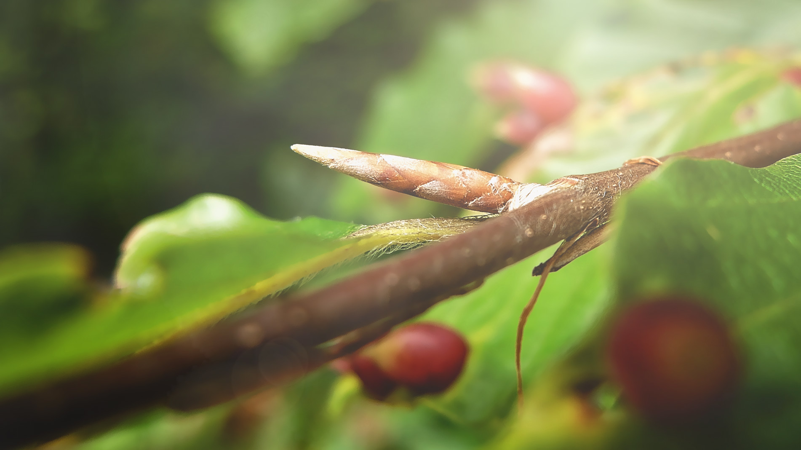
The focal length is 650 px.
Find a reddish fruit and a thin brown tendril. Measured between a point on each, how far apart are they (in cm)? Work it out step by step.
Reddish fruit: at (674, 360), depth ≈ 4.1 cm
Thin brown tendril: at (532, 306), depth ≈ 4.8 cm
Gap in the image plane ≈ 0.8 cm
Depth gap = 4.8 - 4.1 = 0.7 cm
Straight-line distance = √(gap in the image plane² + depth gap²) = √(0.8² + 0.7²) = 1.1 cm
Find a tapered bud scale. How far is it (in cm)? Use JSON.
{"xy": [420, 178], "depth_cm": 5.1}
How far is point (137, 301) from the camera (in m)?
0.04
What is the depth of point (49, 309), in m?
0.04
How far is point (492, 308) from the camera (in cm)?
6.7
